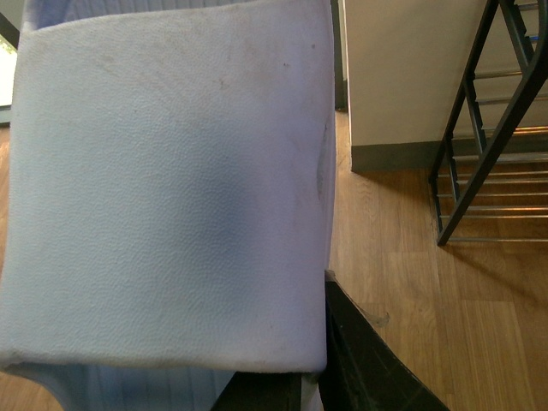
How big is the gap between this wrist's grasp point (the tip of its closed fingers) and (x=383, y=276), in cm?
63.3

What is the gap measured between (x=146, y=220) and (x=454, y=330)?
2.272ft

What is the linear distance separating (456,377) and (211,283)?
0.672 m

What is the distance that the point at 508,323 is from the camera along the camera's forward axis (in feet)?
1.990

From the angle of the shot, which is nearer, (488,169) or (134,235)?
(134,235)

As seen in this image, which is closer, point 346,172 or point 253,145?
point 253,145

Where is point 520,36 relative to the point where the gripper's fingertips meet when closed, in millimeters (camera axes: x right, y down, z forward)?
(254, -206, 259)

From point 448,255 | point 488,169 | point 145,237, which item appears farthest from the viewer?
point 448,255

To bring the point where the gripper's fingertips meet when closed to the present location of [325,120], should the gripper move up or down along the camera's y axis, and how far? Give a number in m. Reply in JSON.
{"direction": "up", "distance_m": 0.042}

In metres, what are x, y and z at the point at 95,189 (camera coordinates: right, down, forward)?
(-0.033, -0.004, 0.063)

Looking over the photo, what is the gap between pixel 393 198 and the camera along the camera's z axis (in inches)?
30.09

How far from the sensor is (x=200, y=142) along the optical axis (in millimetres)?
63

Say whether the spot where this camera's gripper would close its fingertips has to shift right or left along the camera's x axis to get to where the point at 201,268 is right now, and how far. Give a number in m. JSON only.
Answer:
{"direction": "left", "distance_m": 0.022}

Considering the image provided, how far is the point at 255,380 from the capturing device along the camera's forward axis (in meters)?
0.057

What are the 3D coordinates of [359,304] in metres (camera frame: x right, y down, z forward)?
(0.169, 0.185, 0.671)

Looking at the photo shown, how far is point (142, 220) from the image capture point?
0.201 feet

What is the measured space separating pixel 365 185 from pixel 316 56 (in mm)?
749

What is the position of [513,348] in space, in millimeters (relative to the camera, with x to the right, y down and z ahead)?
(415, 240, 585)

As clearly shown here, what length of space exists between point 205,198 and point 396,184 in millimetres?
777

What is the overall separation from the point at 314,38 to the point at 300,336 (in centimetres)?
6.3

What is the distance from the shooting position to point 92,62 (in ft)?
0.219

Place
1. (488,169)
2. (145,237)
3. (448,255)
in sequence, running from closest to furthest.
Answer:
1. (145,237)
2. (488,169)
3. (448,255)

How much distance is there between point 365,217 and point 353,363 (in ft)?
2.356

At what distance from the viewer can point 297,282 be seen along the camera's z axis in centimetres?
6.8

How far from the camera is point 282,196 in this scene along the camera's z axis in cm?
6.8

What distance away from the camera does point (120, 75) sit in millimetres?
65

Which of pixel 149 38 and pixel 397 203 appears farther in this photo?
pixel 397 203
